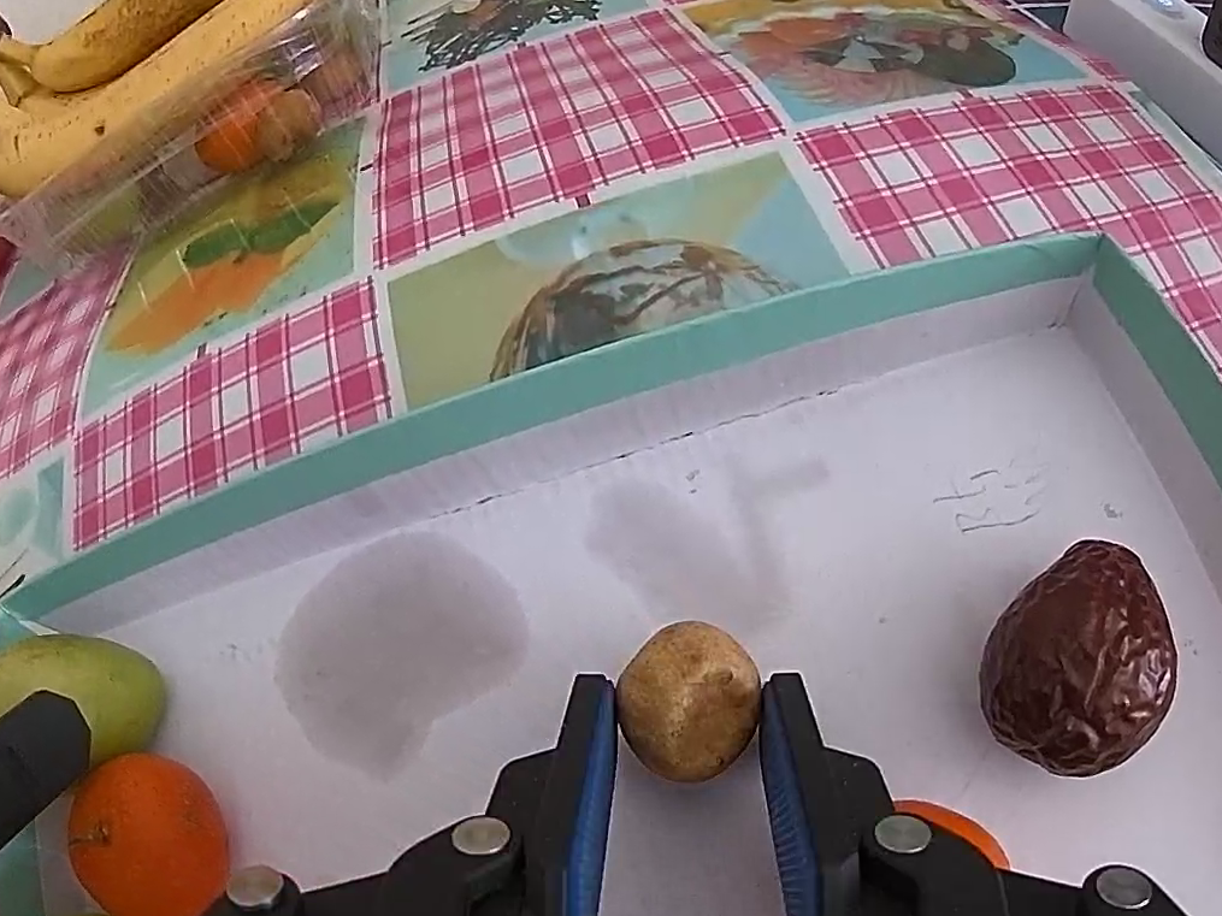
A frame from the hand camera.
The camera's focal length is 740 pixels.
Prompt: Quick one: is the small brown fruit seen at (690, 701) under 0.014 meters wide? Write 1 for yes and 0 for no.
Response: 0

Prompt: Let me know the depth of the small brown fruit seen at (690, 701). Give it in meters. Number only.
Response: 0.114

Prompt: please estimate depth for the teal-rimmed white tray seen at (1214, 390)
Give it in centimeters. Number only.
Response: 11.8

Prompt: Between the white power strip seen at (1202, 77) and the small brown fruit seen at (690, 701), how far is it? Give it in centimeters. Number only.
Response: 26.1

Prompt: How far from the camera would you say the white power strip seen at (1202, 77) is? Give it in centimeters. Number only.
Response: 17.5

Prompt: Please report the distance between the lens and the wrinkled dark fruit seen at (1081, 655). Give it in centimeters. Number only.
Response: 9.9

